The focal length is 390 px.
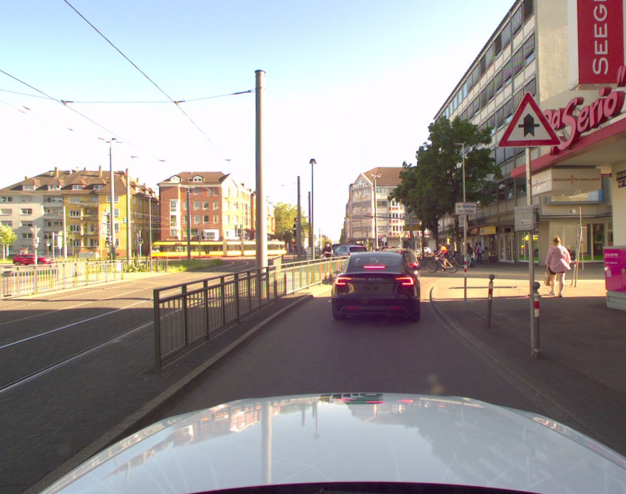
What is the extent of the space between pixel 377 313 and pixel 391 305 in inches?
12.4

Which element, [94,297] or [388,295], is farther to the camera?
[94,297]

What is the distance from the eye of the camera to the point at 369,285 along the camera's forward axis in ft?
24.6

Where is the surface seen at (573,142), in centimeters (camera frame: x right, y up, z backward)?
(522, 205, -732)

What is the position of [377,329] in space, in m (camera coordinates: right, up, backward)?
(1.25, -1.54, -7.24)

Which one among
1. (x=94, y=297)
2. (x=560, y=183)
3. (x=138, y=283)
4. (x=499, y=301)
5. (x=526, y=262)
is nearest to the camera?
(x=560, y=183)

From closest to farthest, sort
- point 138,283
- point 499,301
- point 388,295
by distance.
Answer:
point 388,295
point 499,301
point 138,283

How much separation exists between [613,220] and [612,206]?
1.03 ft

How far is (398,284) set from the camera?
7.32 meters

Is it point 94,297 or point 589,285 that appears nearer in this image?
point 94,297

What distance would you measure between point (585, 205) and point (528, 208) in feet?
11.6

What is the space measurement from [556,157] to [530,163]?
102 cm

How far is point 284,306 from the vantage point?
367 inches

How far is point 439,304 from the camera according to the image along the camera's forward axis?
970 centimetres

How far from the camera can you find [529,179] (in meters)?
9.81

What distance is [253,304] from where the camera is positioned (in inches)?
336

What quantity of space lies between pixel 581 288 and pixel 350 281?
9511 mm

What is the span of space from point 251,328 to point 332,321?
187cm

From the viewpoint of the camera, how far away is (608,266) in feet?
26.9

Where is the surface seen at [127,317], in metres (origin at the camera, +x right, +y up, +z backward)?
(-3.83, -1.45, -8.53)

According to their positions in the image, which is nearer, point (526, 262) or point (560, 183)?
point (560, 183)

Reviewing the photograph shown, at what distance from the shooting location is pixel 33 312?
977 cm

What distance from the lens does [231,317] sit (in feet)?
24.1
